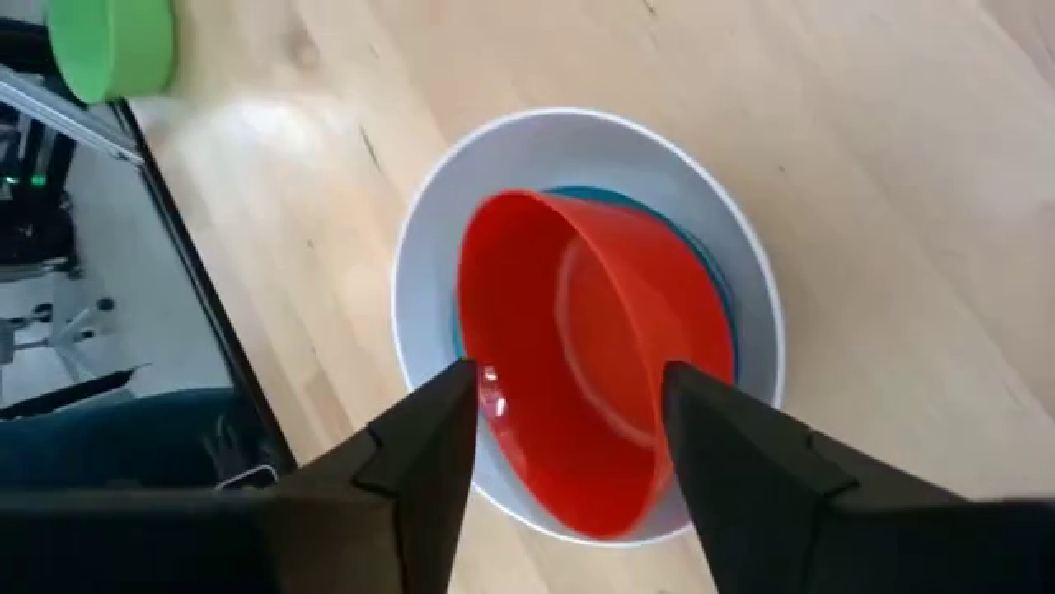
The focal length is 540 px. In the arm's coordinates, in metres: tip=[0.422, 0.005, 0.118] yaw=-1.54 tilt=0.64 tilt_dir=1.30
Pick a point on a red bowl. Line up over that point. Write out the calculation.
Red bowl: at (590, 302)
Going straight down, the gripper lands at: (674, 331)
Error right in the image ≈ -0.048 m
Error up in the image ≈ -0.004 m
Image right, in the arm's axes = (cos(yaw), sin(yaw)) = (cos(-1.54), sin(-1.54)) = (0.031, -1.000)
Image up, in the arm's axes = (-sin(yaw), cos(yaw)) = (1.000, 0.031)
Move = error right × image right + error up × image up = -0.048 × (0.031, -1.000) + (-0.004) × (1.000, 0.031) = (-0.005, 0.048) m
New position = tip + move = (0.422, 0.005) + (-0.005, 0.048) = (0.417, 0.053) m
Length of the move = √((-0.005)² + 0.048²) = 0.048 m
Lined up before moving (within 0.02 m)? 0.048 ≥ 0.02, so no
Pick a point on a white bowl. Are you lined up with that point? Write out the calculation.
White bowl: at (554, 147)
Going straight down, the gripper lands at: (674, 331)
Error right in the image ≈ -0.059 m
Error up in the image ≈ 0.056 m
Image right, in the arm's axes = (cos(yaw), sin(yaw)) = (cos(-1.54), sin(-1.54)) = (0.031, -1.000)
Image up, in the arm's axes = (-sin(yaw), cos(yaw)) = (1.000, 0.031)
Move = error right × image right + error up × image up = -0.059 × (0.031, -1.000) + 0.056 × (1.000, 0.031) = (0.054, 0.061) m
New position = tip + move = (0.422, 0.005) + (0.054, 0.061) = (0.476, 0.066) m
Length of the move = √(0.054² + 0.061²) = 0.081 m
Lined up (within 0.02 m)? 0.081 ≥ 0.02, so no
